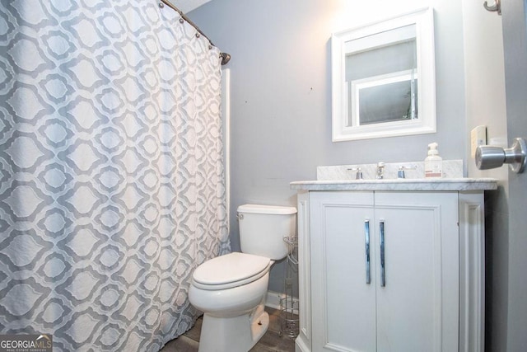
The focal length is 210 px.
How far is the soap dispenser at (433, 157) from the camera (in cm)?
106.4
